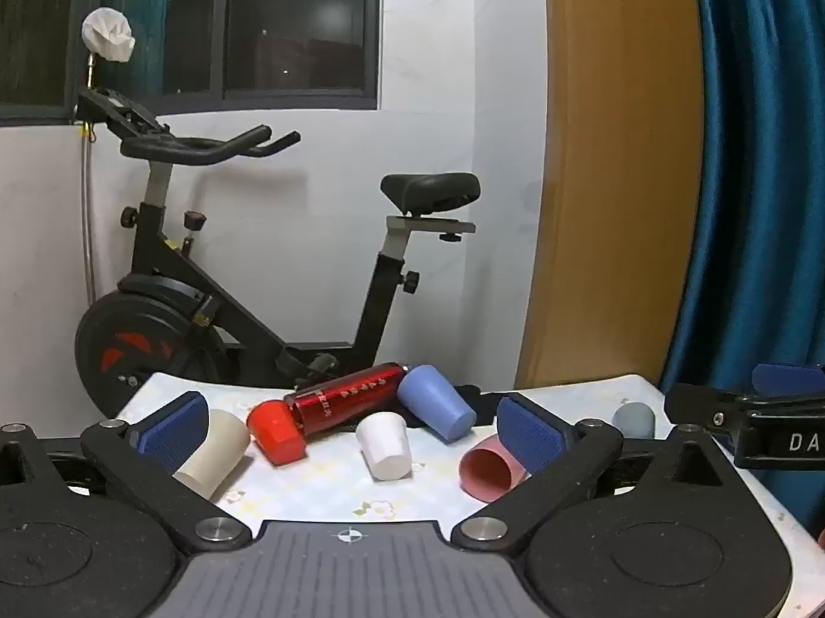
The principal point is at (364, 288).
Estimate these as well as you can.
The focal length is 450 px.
**Question:** Find the red bottle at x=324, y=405 in the camera frame (x right, y up, z forward) and report its coordinates in inches.
**Answer:** (-1.6, -5.8, 21.8)

